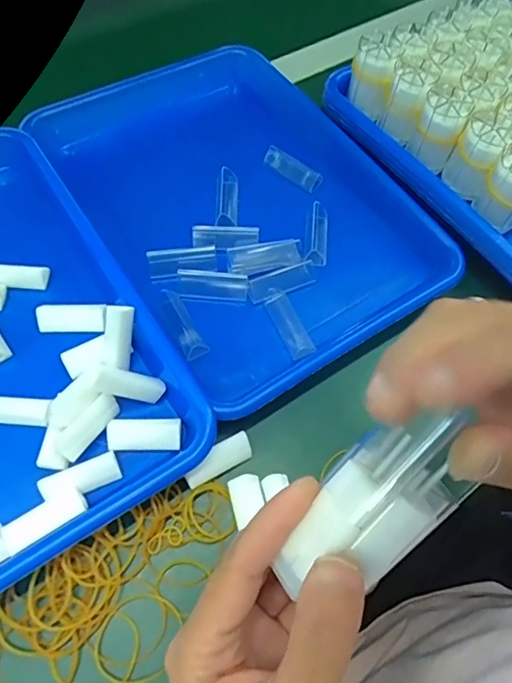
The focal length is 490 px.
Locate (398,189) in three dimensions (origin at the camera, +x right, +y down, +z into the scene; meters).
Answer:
(0.121, -0.129, 0.417)

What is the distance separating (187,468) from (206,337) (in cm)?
10.2

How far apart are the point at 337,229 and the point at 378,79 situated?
0.137 meters

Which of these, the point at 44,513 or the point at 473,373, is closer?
the point at 473,373

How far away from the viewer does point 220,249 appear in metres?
0.393

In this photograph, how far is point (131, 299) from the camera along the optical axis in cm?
34.3

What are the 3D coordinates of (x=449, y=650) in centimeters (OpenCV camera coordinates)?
(11.6, 18.6, 29.5)

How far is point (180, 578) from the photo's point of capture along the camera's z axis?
0.292m

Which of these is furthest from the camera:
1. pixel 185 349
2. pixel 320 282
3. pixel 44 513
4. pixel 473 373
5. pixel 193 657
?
pixel 320 282

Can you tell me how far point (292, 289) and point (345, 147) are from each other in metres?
0.154

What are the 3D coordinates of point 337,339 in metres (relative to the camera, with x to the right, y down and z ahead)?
(0.060, -0.002, 0.364)

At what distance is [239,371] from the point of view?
356 mm

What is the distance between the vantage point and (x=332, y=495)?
0.580 feet

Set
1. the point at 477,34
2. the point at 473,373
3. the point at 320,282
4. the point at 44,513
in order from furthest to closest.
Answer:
the point at 477,34 > the point at 320,282 > the point at 44,513 > the point at 473,373

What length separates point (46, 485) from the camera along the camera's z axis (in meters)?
0.297

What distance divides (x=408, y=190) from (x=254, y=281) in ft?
0.525

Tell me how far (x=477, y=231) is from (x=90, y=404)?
315 millimetres

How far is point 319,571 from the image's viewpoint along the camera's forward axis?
0.551 feet

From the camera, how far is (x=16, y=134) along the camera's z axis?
409mm

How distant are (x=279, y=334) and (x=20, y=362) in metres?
0.183

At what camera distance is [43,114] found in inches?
16.82

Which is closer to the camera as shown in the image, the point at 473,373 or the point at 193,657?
the point at 473,373

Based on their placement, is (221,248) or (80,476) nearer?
(80,476)
